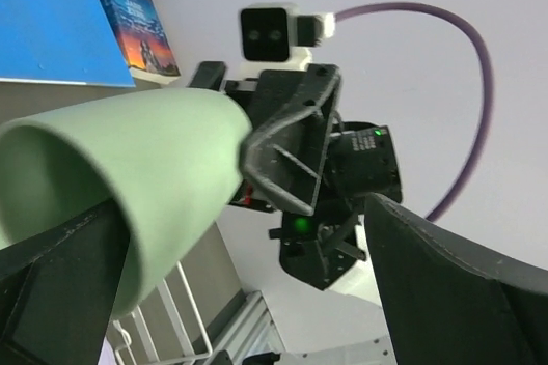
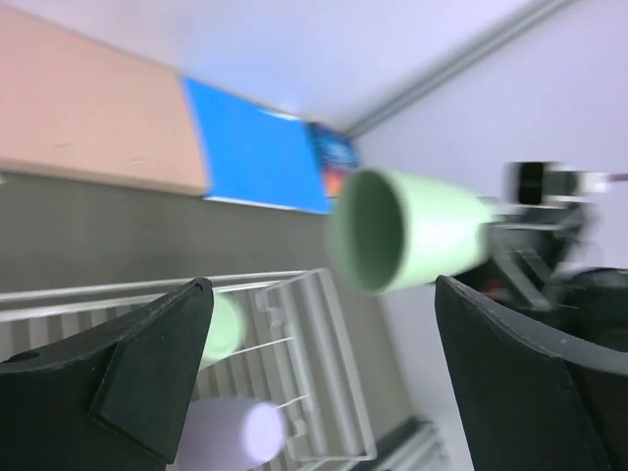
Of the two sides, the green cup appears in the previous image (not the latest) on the left.
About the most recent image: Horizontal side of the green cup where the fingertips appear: left
